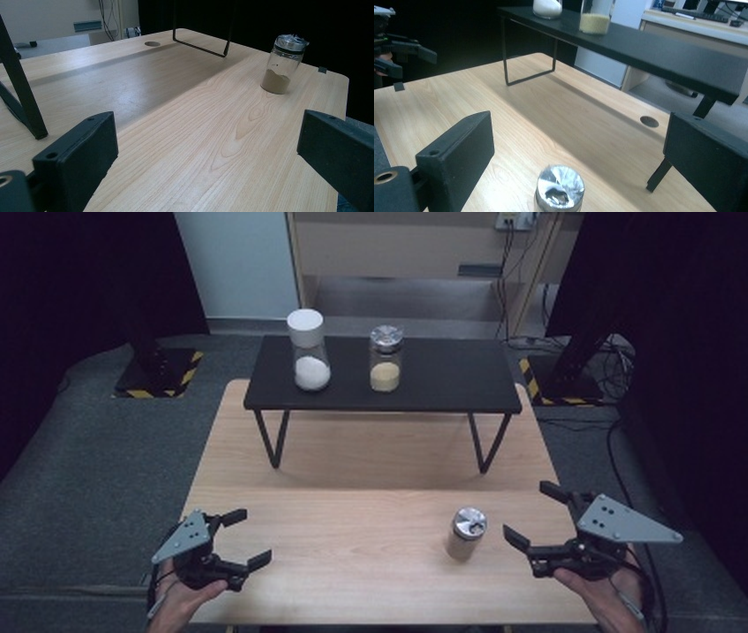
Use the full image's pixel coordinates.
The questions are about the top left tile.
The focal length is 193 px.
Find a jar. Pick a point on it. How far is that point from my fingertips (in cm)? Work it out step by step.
Where the fingertips would meet: pixel (203, 119), depth ≈ 11.4 cm
Jar: pixel (282, 66), depth ≈ 40.4 cm
Ahead = object depth - fingertip depth = 40.4 - 11.4 = 29.0 cm
Right of the fingertips ≈ 19.2 cm
Down from the fingertips ≈ -9.3 cm
Total distance = sqrt(ahead^2 + right^2 + down^2) = sqrt(29.0^2 + 19.2^2 + (-9.3)^2) = 36.0 cm
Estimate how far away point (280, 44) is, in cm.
39.1
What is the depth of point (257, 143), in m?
0.299
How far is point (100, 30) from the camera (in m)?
1.570
